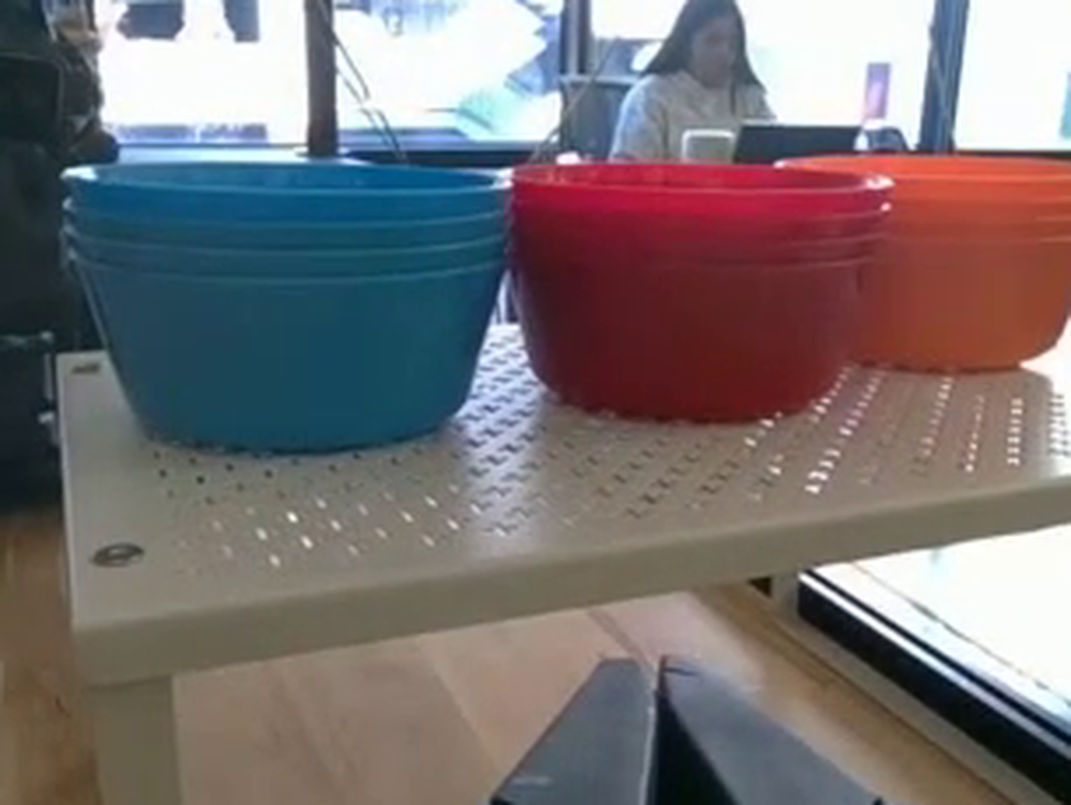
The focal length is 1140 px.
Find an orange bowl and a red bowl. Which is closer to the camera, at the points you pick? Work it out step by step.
Orange bowl: pixel (971, 299), depth ≈ 36.4 cm
Red bowl: pixel (659, 344), depth ≈ 30.5 cm
Compare the depths: 30.5 < 36.4
Closer to the camera: red bowl
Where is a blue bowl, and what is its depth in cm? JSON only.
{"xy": [271, 365], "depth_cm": 25.8}
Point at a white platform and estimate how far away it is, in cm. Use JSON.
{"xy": [551, 509], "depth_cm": 25.4}
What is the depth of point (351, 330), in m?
0.26
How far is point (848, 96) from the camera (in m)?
3.89
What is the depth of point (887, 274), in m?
0.37
